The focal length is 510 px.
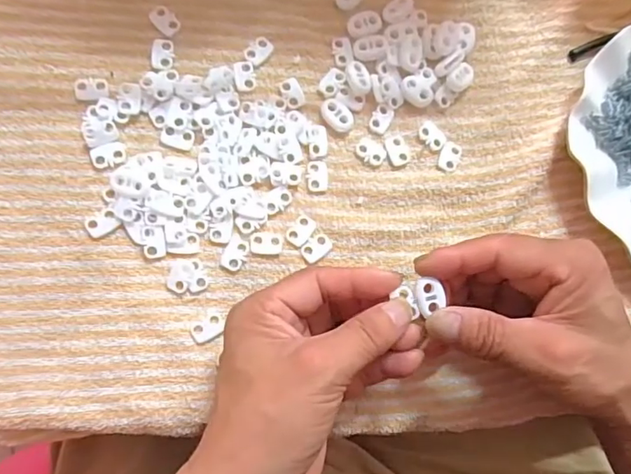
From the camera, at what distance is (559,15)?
0.351 meters

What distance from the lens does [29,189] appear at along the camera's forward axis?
0.292m

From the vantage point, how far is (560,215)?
0.330 meters

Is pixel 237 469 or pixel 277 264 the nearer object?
pixel 237 469

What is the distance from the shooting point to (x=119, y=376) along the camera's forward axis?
0.917 ft

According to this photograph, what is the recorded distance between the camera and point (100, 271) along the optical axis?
28.8 centimetres

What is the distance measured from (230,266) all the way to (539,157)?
0.207 metres

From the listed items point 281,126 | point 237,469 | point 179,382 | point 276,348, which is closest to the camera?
point 237,469

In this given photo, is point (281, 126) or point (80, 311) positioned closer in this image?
point (80, 311)

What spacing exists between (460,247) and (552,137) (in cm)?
13.1

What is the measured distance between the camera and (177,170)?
0.977 ft

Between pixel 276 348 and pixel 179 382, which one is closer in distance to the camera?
pixel 276 348

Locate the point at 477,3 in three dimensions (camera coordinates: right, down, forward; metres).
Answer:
(0.108, -0.154, 0.345)

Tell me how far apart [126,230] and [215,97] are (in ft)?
0.306

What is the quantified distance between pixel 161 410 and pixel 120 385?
0.087ft

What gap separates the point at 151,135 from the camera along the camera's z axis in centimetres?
30.5

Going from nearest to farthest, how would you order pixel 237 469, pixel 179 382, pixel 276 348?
pixel 237 469, pixel 276 348, pixel 179 382

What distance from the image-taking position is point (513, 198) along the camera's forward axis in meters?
0.321

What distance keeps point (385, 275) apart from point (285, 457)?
10.0 cm

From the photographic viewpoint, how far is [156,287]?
0.951 ft

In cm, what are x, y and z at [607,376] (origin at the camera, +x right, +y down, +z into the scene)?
(13.8, 6.6, 23.4)

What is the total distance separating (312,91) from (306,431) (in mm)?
204

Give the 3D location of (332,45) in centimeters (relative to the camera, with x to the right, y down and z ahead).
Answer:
(1.1, -12.0, 32.8)
